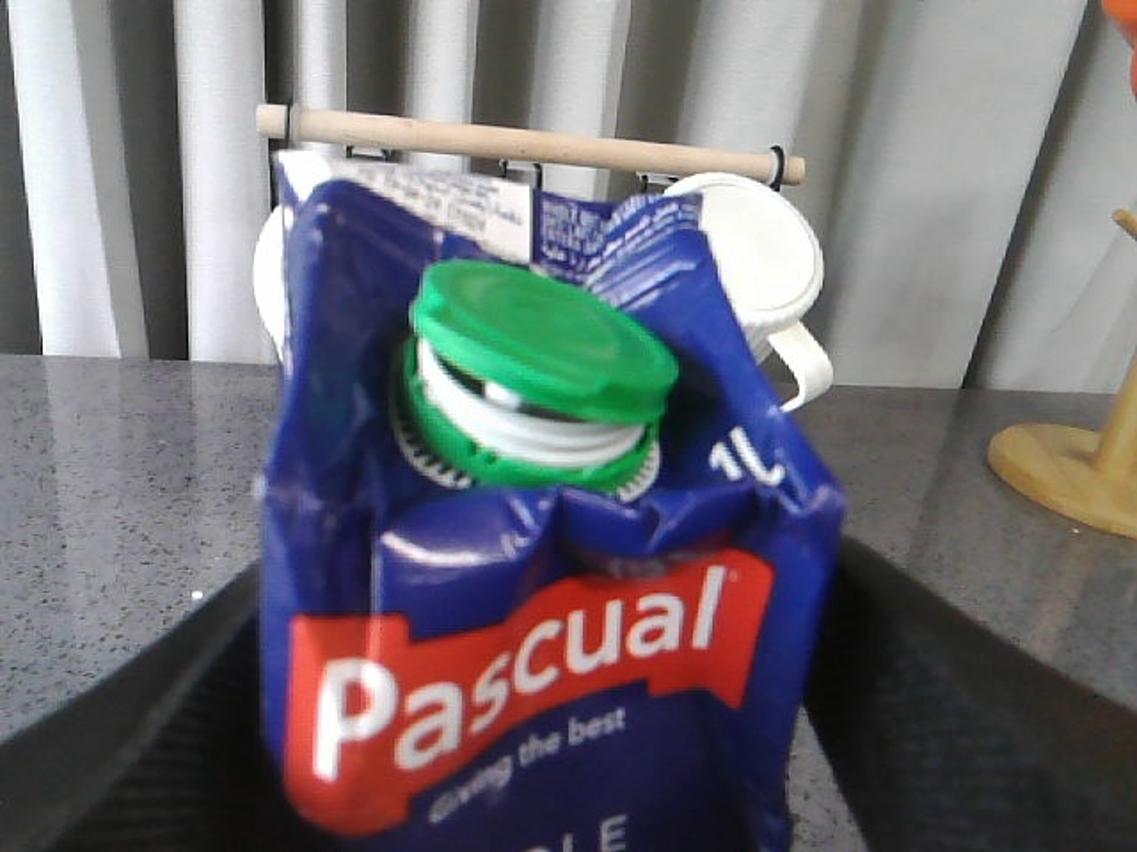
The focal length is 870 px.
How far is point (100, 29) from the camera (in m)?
0.463
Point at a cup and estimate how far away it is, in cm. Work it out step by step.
Location: (764, 244)
Edge pixels: (716, 172), (832, 382)
Size in the image = √((832 - 716)² + (382 - 172)²) = 240 px
Real size ≈ 9.9 cm
Depth = focal length · real size / size in the image = 870 · 9.9 / 240 = 35.9 cm
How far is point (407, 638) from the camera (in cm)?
6.9
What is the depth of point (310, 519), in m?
0.069
